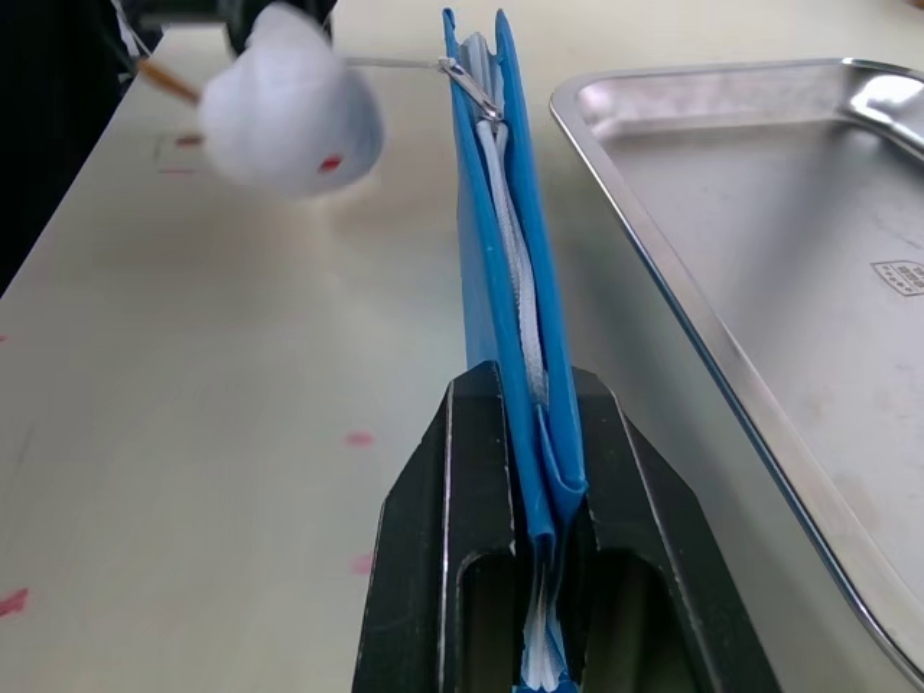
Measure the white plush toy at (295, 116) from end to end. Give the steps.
Physical size ≈ 4.9 cm
Endpoints: (245, 184), (340, 58)
Size in pixels = √((340 − 245)² + (184 − 58)²) = 158 px
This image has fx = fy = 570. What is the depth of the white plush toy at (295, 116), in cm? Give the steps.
Distance from the camera = focal length × physical size / size in pixels = 570 × 4.9 / 158 = 17.7 cm
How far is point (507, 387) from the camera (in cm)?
7.4
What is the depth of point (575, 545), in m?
0.06
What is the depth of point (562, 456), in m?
0.07
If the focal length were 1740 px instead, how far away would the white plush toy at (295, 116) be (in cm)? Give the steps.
Distance from the camera = focal length × physical size / size in pixels = 1740 × 4.9 / 158 = 54.0 cm
